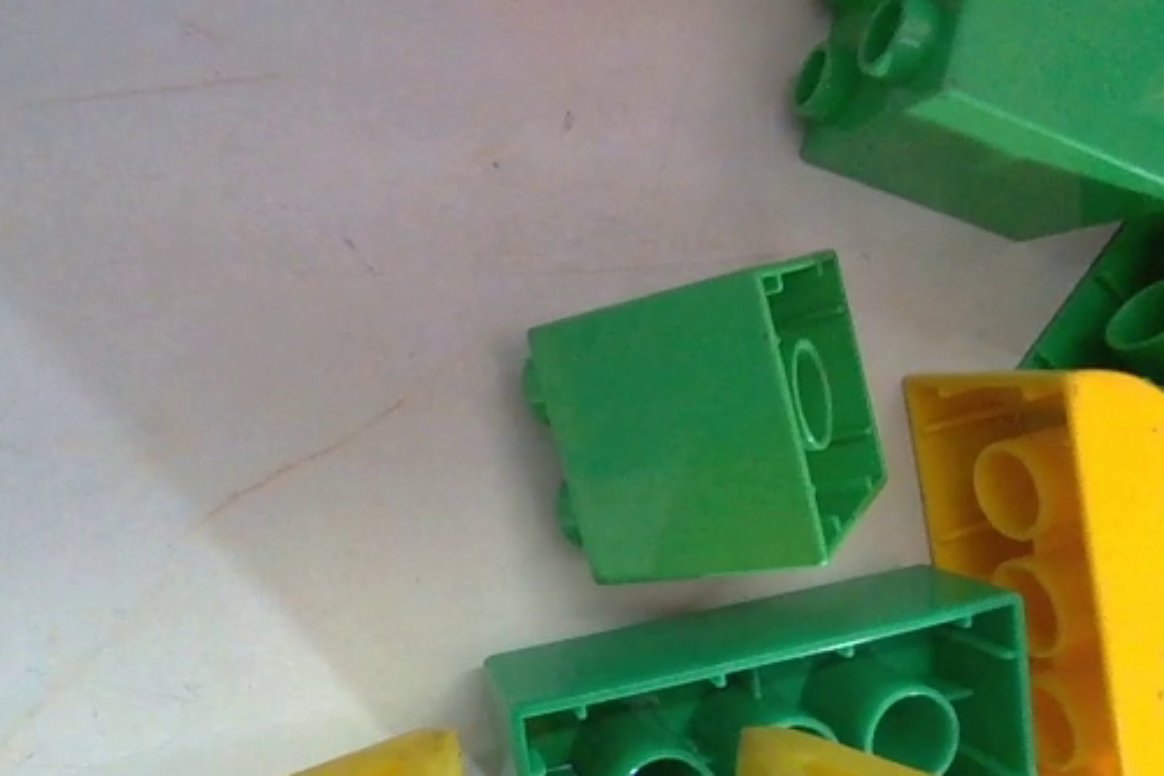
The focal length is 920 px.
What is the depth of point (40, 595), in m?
0.103
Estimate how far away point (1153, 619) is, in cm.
10.6
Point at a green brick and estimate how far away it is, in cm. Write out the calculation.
Pixel: (705, 407)
Endpoints: (673, 291), (738, 570)
Span in pixels = √((738 − 673)² + (570 − 291)²) = 286 px
Physical span ≈ 3.1 cm
Distance = focal length × physical span / span in pixels = 920 × 3.1 / 286 = 10.0 cm
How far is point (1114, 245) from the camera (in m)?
0.137
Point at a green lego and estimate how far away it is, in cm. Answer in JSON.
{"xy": [1030, 63], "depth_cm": 9.8}
